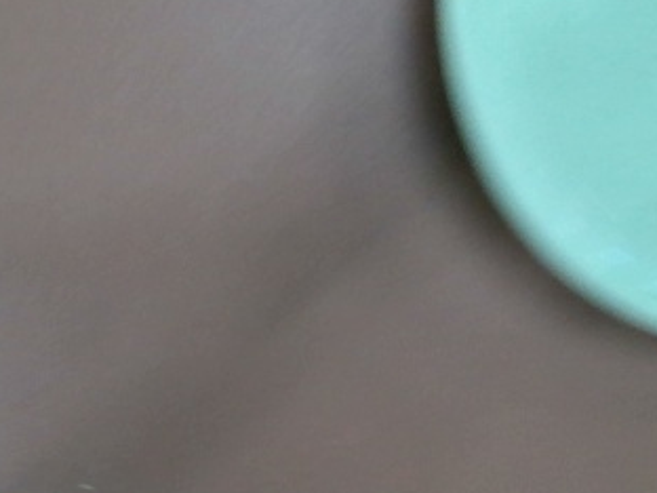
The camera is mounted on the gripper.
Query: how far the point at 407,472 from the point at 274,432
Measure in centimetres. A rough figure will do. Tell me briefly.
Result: 4 cm
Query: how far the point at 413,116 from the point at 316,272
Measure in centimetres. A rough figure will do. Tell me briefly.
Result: 5 cm
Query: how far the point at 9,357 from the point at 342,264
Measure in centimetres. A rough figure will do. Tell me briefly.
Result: 11 cm
